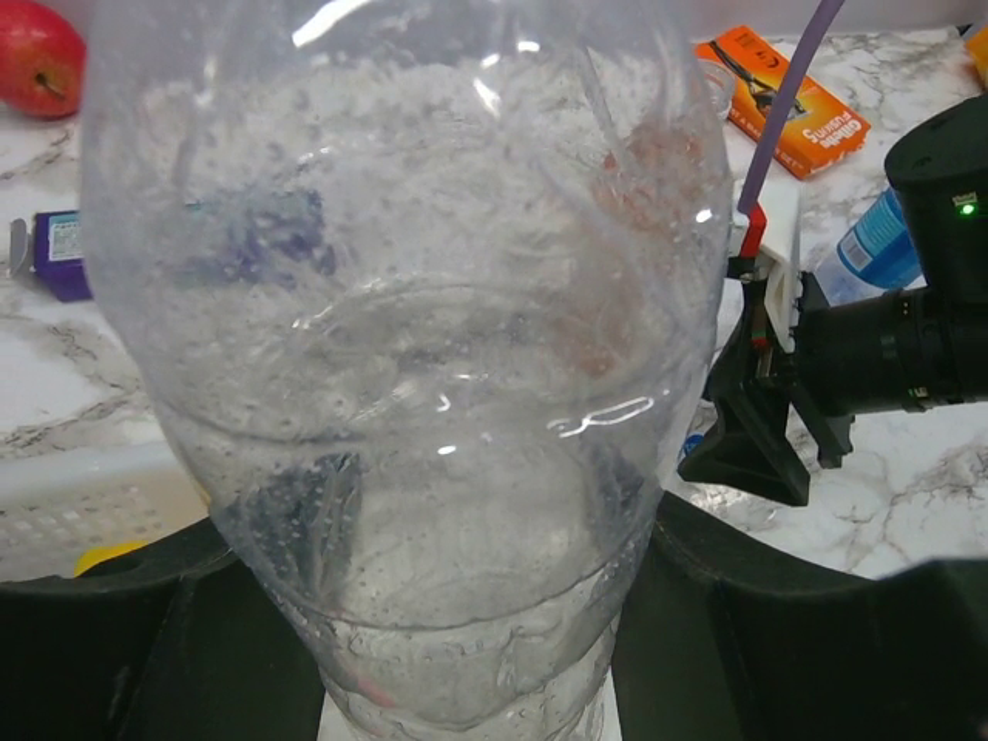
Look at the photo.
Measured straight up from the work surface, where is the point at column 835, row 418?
0.138 metres
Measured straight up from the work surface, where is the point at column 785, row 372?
0.163 metres
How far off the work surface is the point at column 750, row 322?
0.168 metres
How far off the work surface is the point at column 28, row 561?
0.044 metres
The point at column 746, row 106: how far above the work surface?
0.018 metres
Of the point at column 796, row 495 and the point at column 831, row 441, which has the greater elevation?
the point at column 831, row 441
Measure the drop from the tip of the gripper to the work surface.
0.253 metres
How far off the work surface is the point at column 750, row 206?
0.213 metres
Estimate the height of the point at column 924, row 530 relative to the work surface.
0.000 metres
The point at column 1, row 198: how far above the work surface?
0.000 metres
